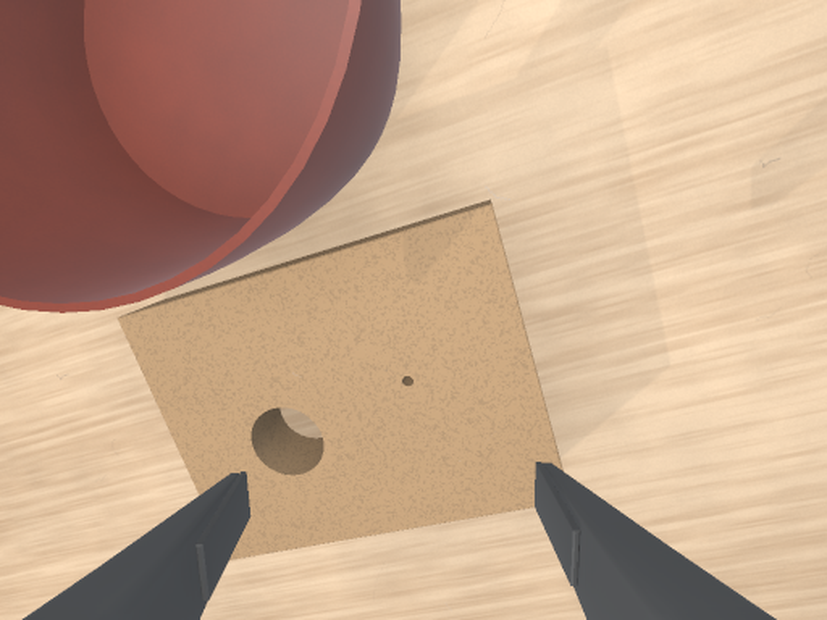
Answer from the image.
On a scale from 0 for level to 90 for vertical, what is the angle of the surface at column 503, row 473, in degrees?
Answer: 0
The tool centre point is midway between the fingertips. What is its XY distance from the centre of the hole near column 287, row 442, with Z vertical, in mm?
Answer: 48
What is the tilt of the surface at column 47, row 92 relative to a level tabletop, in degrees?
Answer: 81
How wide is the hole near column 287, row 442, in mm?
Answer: 30
